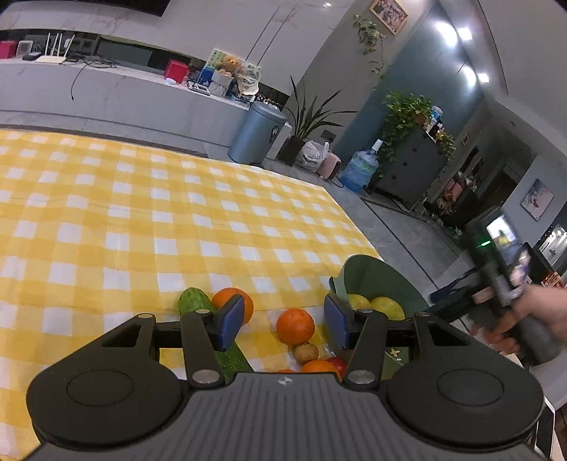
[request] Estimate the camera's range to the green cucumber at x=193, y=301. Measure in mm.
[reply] 230 mm
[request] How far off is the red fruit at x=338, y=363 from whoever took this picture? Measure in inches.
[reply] 10.5 in
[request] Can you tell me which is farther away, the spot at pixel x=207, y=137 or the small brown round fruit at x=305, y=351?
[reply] the spot at pixel x=207, y=137
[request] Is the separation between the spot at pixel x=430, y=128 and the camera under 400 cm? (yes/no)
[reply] yes
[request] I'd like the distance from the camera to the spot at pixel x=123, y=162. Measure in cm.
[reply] 36.8 cm
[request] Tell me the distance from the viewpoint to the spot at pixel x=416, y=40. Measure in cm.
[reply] 185.0 cm
